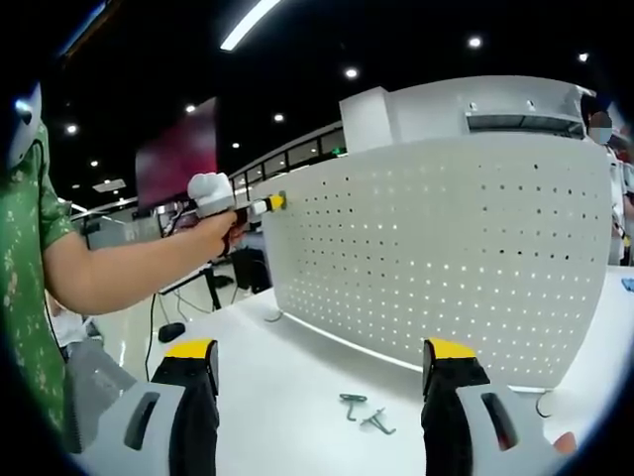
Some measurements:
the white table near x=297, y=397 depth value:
28.4cm
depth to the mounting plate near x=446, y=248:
23.8cm
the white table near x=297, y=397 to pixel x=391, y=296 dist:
23.4cm
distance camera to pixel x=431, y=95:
190.6cm
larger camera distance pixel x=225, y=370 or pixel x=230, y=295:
pixel x=230, y=295
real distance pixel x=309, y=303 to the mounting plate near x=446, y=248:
33.2cm
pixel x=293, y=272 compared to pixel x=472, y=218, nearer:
pixel x=472, y=218
